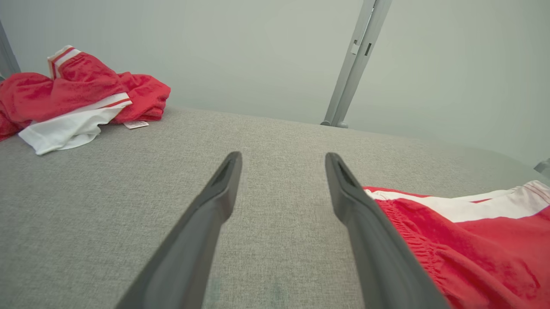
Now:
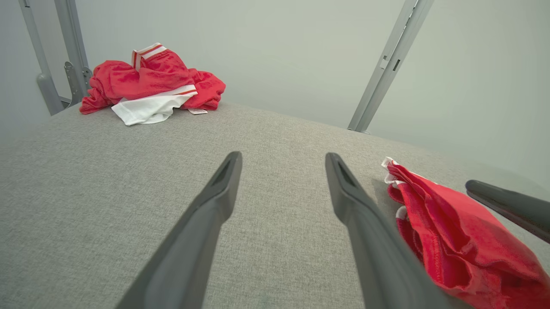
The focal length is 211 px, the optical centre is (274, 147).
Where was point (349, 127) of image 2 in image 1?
[325, 119]
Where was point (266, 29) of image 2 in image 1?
[221, 19]
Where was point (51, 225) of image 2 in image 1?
out of view
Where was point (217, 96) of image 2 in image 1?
[159, 103]
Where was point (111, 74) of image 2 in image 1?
[15, 91]
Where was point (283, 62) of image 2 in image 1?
[246, 55]
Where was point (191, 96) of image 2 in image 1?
[124, 107]
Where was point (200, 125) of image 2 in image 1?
[137, 143]
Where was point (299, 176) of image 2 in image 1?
[260, 196]
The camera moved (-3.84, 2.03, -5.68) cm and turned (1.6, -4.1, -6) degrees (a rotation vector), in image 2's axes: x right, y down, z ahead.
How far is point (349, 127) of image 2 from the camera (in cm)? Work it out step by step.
Match in image 1: (325, 119)
Lens distortion: small
With the camera's turn undone = (325, 119) rotated by (-1.6, 4.1, 6) degrees = (343, 131)
Parallax in x = 343 - 349 = -6 px, too small to triangulate
Depth ~ 77.7 cm
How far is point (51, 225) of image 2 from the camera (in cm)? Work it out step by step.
Match in image 1: out of view, so can't triangulate
Depth ~ 17.5 cm
